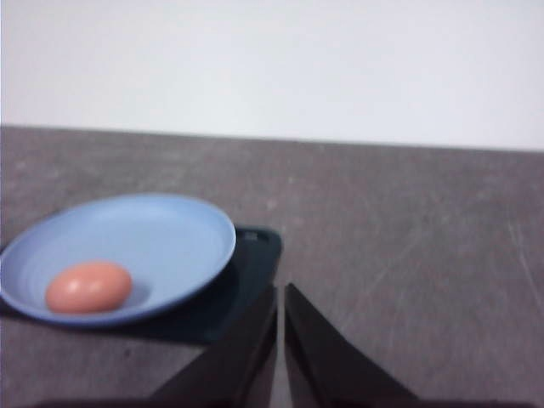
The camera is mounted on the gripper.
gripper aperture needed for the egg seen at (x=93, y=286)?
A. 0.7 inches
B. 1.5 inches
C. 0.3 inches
B
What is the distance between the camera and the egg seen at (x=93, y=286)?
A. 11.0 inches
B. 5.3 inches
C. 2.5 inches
A
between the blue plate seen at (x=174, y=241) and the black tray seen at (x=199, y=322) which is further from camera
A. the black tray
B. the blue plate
B
